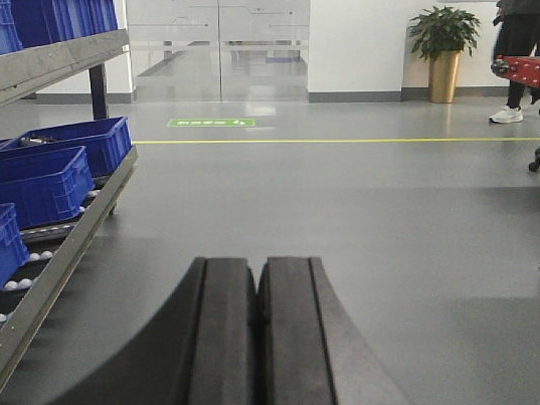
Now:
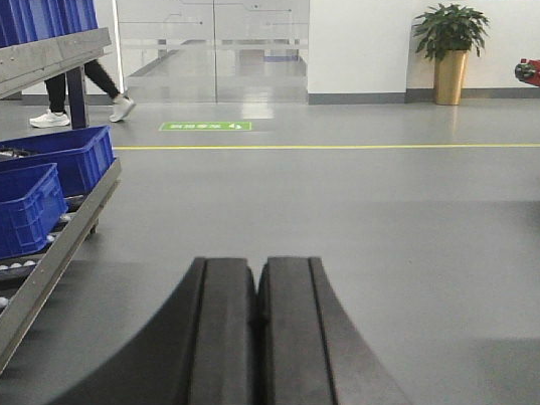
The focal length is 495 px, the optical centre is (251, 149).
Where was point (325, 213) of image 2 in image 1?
[322, 198]
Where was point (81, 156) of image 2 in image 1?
[105, 141]
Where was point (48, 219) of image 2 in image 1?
[79, 193]
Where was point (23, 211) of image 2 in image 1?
[61, 183]
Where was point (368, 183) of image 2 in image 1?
[362, 172]
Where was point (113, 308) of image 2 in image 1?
[133, 274]
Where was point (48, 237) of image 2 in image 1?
[80, 208]
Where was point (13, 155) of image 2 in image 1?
[43, 141]
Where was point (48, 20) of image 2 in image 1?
[81, 22]
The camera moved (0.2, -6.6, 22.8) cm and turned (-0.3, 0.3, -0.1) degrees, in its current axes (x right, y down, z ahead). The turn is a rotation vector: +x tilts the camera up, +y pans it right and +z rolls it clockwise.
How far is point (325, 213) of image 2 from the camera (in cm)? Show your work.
In image 1: (322, 198)
Lens distortion: small
Corrected for the turn = (322, 198) rotated by (0.3, -0.3, 0.1) degrees = (319, 195)
Parallax in y = 195 − 213 = -18 px
Pixels from centre = 195 − 149 = 46 px
Depth = (focal length × move down − pixels from centre × move ahead) / parallax = (495 × (-6.6) − 46 × 22.8) / (-18) = (-3267 − 1048.8) / (-18) = -4315.8 / (-18) = 239.8 cm
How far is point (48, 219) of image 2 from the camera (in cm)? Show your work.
In image 1: (79, 193)
Lens distortion: small
Corrected for the turn = (79, 193) rotated by (0.3, -0.3, 0.1) degrees = (76, 190)
Parallax in y = 190 − 219 = -29 px
Pixels from centre = 190 − 149 = 41 px
Depth = (focal length × move down − pixels from centre × move ahead) / parallax = (495 × (-6.6) − 41 × 22.8) / (-29) = (-3267 − 934.8) / (-29) = -4201.8 / (-29) = 144.9 cm
